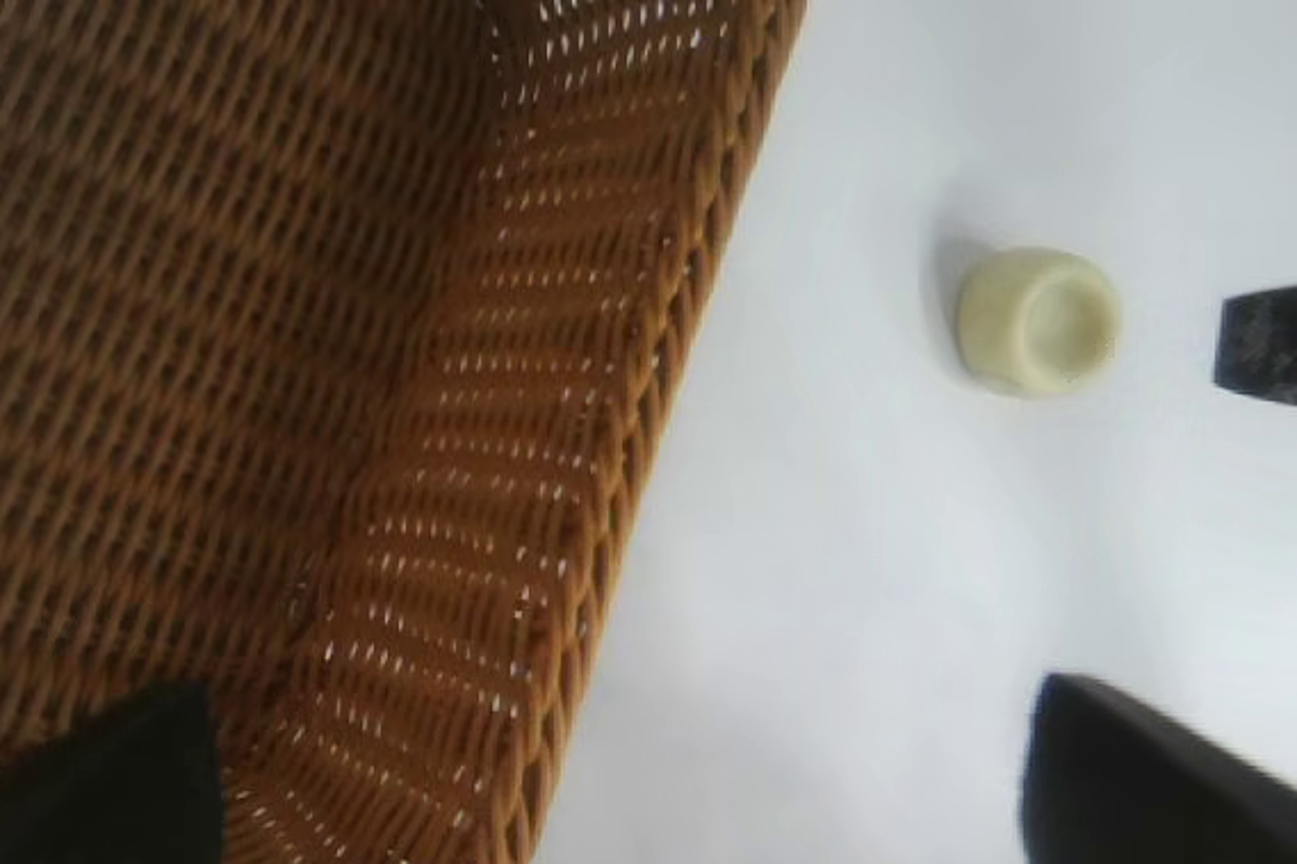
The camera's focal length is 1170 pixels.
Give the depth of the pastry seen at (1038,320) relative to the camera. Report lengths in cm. Approximately 44.9 centimeters.
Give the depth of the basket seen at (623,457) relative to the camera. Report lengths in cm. Approximately 25.2 centimeters.
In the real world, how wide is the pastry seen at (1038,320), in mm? 65 millimeters or so.
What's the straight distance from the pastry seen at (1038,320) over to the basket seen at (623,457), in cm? About 25.8 centimeters apart.
